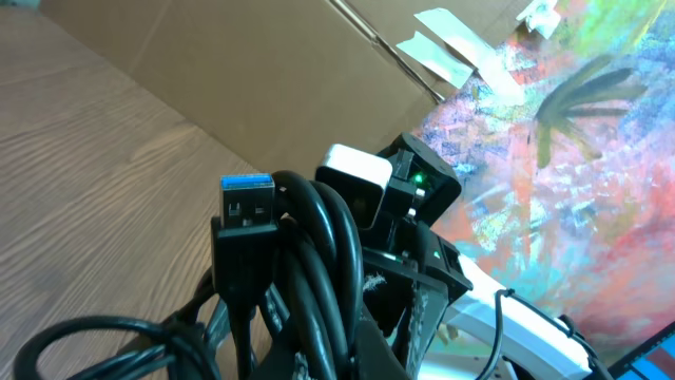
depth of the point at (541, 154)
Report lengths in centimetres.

89.8 centimetres

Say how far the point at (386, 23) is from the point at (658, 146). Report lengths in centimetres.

77.3 centimetres

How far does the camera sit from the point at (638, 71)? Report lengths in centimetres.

78.7 centimetres

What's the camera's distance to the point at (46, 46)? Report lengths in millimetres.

675 millimetres

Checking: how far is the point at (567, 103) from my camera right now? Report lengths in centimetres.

83.0 centimetres

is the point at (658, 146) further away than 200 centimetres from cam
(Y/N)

N

